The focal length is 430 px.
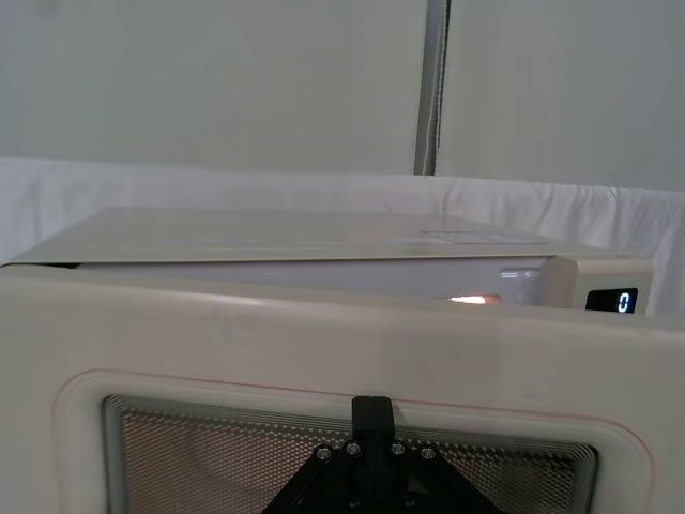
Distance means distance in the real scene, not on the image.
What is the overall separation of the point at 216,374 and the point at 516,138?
0.904 meters

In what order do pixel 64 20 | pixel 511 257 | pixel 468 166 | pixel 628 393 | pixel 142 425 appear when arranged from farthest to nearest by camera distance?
pixel 468 166
pixel 64 20
pixel 511 257
pixel 142 425
pixel 628 393

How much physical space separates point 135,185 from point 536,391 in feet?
1.628

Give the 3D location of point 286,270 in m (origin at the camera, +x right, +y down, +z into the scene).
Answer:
(-0.032, 0.007, 0.233)

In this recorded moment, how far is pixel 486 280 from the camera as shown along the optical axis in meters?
0.274

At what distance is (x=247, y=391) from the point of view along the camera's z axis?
0.175m

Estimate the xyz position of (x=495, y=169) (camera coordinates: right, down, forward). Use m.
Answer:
(0.323, -0.191, 0.914)

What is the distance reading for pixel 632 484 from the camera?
17.0 cm

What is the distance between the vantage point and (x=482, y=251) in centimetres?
29.3

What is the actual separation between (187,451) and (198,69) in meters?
0.706

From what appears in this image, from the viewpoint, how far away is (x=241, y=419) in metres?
0.178

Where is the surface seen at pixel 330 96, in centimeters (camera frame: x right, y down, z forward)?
(-2.9, -30.5, 80.0)

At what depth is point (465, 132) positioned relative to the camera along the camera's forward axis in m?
0.882

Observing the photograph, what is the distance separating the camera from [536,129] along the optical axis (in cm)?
91.7

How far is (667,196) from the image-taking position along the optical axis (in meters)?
0.813

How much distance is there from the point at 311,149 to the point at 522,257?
0.589 m

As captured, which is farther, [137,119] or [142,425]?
[137,119]

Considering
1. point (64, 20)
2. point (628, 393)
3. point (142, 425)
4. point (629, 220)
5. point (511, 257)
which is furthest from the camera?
point (629, 220)

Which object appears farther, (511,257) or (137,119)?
(137,119)

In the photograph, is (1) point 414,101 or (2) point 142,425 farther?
(1) point 414,101

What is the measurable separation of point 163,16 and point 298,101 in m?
0.258

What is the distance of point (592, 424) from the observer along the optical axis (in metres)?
0.166

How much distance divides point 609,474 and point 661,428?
27mm
